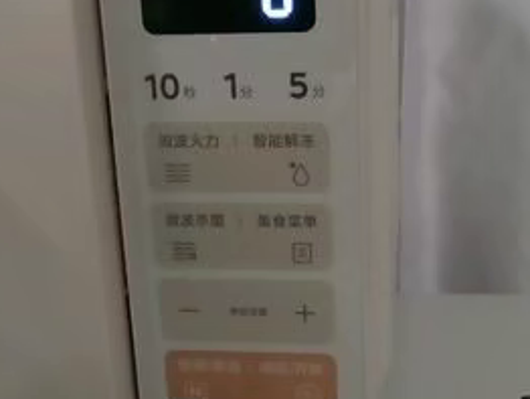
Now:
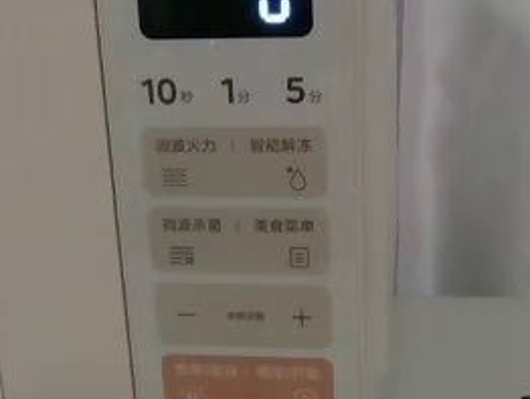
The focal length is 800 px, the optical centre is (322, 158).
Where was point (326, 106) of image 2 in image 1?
[329, 101]
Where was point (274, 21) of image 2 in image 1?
[276, 16]
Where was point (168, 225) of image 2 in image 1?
[171, 221]
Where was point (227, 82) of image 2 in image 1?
[230, 77]
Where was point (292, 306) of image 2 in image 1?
[295, 302]
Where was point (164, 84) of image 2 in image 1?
[167, 79]
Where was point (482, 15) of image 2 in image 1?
[484, 12]
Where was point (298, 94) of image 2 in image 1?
[301, 89]
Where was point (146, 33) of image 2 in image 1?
[149, 28]
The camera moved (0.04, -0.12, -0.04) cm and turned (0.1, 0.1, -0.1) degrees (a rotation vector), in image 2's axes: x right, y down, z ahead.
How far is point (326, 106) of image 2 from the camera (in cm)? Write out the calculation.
Same point in image 1: (329, 101)
Lens distortion: small
Corrected for the turn = (329, 101) rotated by (-0.1, -0.1, 0.1) degrees = (328, 102)
Parallax in y = 102 - 106 = -4 px, too small to triangulate
Estimated depth: about 24.1 cm
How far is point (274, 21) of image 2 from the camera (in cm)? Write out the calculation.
Same point in image 1: (276, 16)
Lens distortion: small
Corrected for the turn = (276, 16) rotated by (-0.1, -0.1, 0.1) degrees = (275, 17)
Parallax in y = 17 - 21 = -4 px, too small to triangulate
Estimated depth: about 23.5 cm
